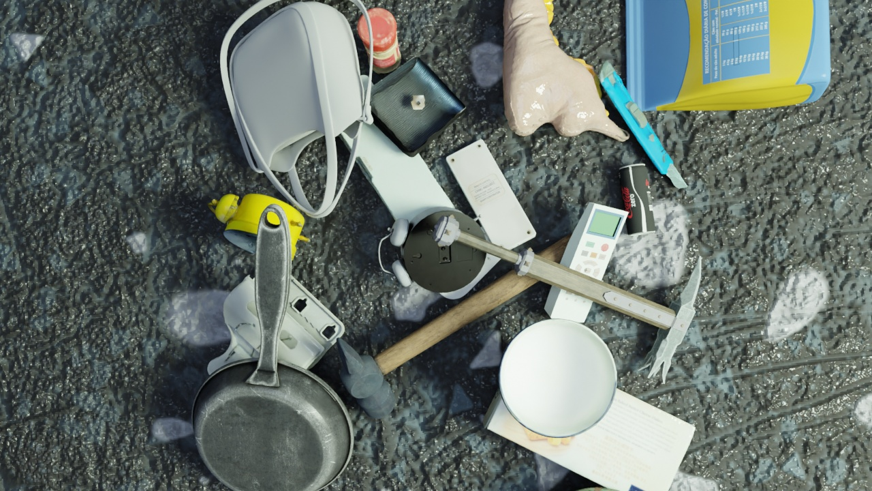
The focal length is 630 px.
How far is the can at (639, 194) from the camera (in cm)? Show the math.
Endpoints: (632, 164), (641, 233)
True size ≈ 8.2 cm
Size in pixels = √((641 - 632)² + (233 - 164)²) = 70 px
Distance = focal length × true size / size in pixels = 630 × 8.2 / 70 = 73.8 cm
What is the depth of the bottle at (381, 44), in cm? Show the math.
Endpoints: (368, 9), (394, 69)
True size ≈ 7.5 cm
Size in pixels = √((394 - 368)² + (69 - 9)²) = 65 px
Distance = focal length × true size / size in pixels = 630 × 7.5 / 65 = 72.7 cm
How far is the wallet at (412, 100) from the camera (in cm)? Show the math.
Endpoints: (384, 77), (439, 135)
True size ≈ 9.3 cm
Size in pixels = √((439 - 384)² + (135 - 77)²) = 80 px
Distance = focal length × true size / size in pixels = 630 × 9.3 / 80 = 73.2 cm
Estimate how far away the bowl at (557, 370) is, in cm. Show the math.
Endpoints: (557, 319), (557, 437)
True size ≈ 12.3 cm
Size in pixels = 437 - 319 = 118 px
Distance = focal length × true size / size in pixels = 630 × 12.3 / 118 = 65.7 cm
